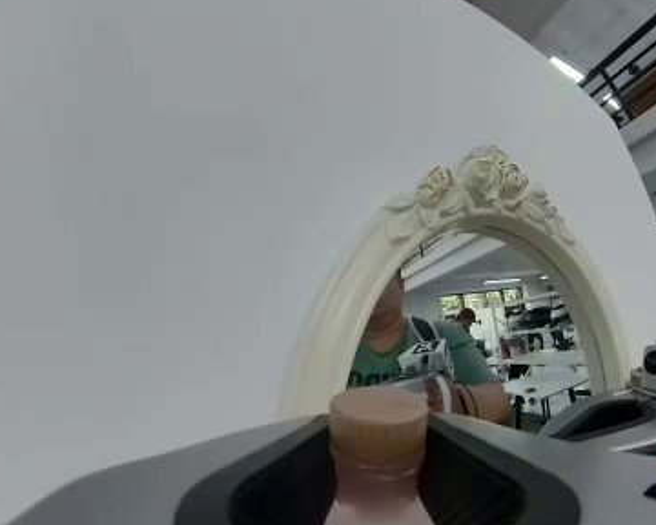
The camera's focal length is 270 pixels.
Input: depth from camera for pixel column 401, row 502
1) 58mm
2) 87mm
Output: 2)
Input: In terms of distance from the camera, does pixel column 327, row 505 exceed pixel column 401, row 175?
1) Yes
2) No
Output: 2)
Input: Is pixel column 205, row 212 at a shallower depth than pixel column 383, row 154?
1) No
2) Yes
Output: 2)
